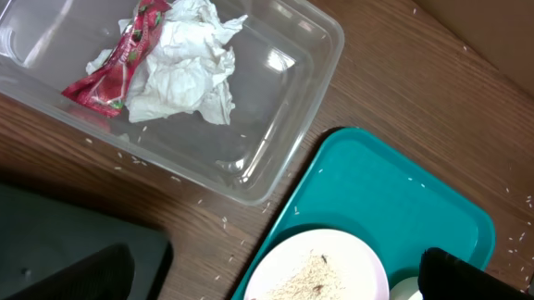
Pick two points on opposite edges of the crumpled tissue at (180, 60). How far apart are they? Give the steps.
Physical size ≈ 8.6 cm
Endpoints: (147, 56), (234, 68)
Size in the image = √((234 − 147)² + (68 − 56)²) = 88 px
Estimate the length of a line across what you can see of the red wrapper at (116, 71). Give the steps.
Physical size ≈ 12.9 cm
Endpoints: (87, 107), (170, 6)
Size in the image = √((170 − 87)² + (107 − 6)²) = 131 px
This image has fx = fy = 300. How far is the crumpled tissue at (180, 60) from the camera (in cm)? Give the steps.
Depth = focal length × physical size / size in the image = 300 × 8.6 / 88 = 29.3 cm
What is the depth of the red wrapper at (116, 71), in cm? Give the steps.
Depth = focal length × physical size / size in the image = 300 × 12.9 / 131 = 29.5 cm
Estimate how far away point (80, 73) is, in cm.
31.5
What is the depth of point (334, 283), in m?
0.380
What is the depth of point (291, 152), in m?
0.264
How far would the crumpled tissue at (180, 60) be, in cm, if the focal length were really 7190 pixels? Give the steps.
Depth = focal length × physical size / size in the image = 7190 × 8.6 / 88 = 702.7 cm
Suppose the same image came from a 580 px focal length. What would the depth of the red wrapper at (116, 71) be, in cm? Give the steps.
Depth = focal length × physical size / size in the image = 580 × 12.9 / 131 = 57.1 cm
